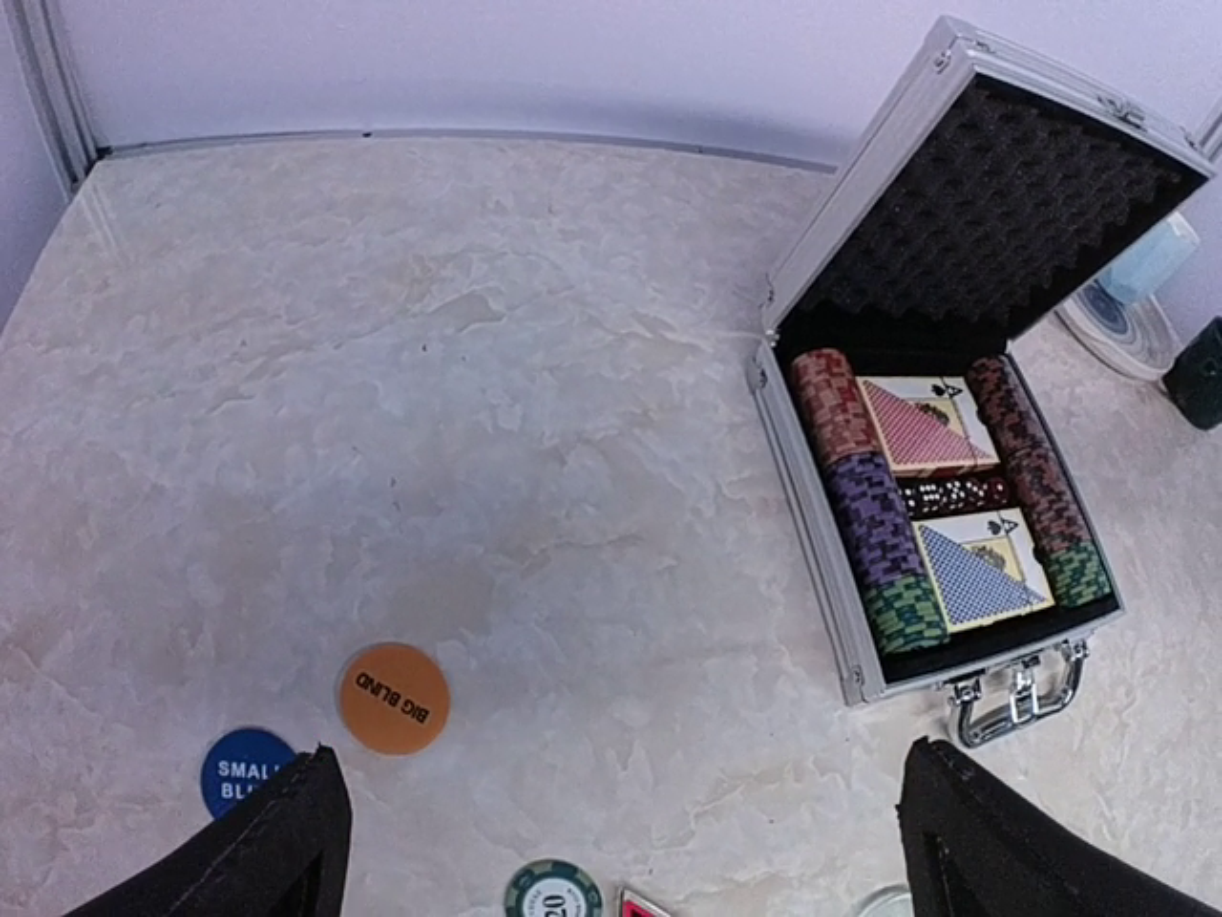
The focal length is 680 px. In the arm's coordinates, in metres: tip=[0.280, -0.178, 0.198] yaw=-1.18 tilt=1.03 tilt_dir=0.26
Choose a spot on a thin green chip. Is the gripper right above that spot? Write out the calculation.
Thin green chip: at (548, 887)
Going straight down, the gripper lands at: (522, 822)
Gap right in the image ~ 0.011 m
Gap up in the image ~ -0.028 m
Image right, in the arm's axes = (cos(yaw), sin(yaw)) = (cos(-1.18), sin(-1.18)) = (0.381, -0.925)
Image up, in the arm's axes = (-sin(yaw), cos(yaw)) = (0.925, 0.381)
Move = gap right * image right + gap up * image up = 0.011 * (0.381, -0.925) + (-0.028) * (0.925, 0.381) = (-0.022, -0.021) m
Target = tip + move = (0.280, -0.178) + (-0.022, -0.021) = (0.258, -0.199) m
Distance to move = sqrt((-0.022)**2 + (-0.021)**2) = 0.030 m
Lined up (within 0.02 m)? 0.030 >= 0.02, so no
